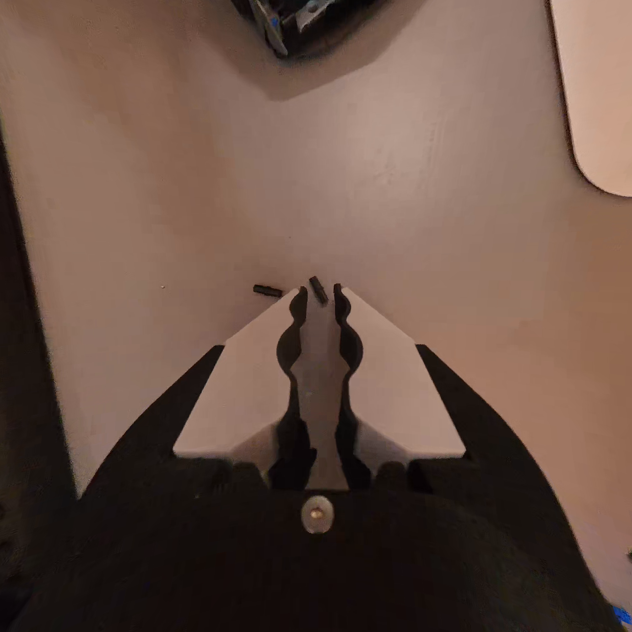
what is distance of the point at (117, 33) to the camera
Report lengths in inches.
Roughly 7 inches
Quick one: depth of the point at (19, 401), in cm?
Roughly 17 centimeters
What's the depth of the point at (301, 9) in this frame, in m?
Roughly 0.15 meters
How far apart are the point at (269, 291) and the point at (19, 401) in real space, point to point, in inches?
Roughly 6 inches
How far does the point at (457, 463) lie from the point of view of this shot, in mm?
Roughly 61 millimeters
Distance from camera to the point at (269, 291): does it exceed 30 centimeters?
Nope
